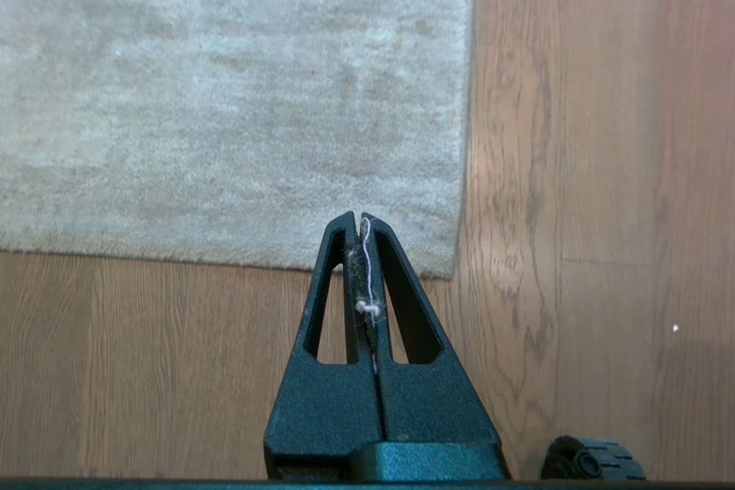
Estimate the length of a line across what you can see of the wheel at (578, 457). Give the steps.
True span ≈ 10.8 cm
Edge pixels: (545, 457), (633, 459)
Span in the image = √((633 − 545)² + (459 − 457)²) = 88 px
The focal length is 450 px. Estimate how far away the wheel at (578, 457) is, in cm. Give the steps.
Depth = focal length × true span / span in the image = 450 × 10.8 / 88 = 55.2 cm
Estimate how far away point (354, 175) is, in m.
0.614
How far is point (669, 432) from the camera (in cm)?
60.0
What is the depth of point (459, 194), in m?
0.608
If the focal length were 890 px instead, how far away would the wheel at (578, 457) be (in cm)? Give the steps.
Depth = focal length × true span / span in the image = 890 × 10.8 / 88 = 109.2 cm
